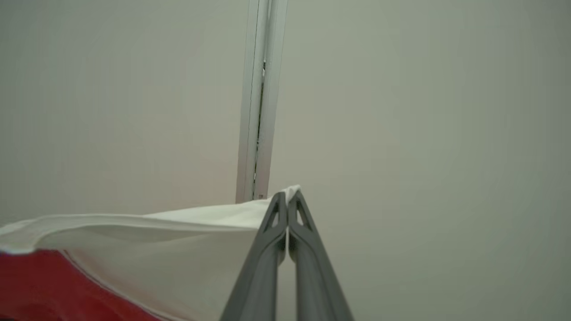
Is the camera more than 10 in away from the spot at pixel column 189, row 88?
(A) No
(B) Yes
B

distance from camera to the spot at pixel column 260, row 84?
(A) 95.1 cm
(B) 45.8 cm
B

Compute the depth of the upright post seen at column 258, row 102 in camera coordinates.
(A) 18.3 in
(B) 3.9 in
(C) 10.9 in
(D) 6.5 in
A

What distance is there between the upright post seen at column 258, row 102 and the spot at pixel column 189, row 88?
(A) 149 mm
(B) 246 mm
A

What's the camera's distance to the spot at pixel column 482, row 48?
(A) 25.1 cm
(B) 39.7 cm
B

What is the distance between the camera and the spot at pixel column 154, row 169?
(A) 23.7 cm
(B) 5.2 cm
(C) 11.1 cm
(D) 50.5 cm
D

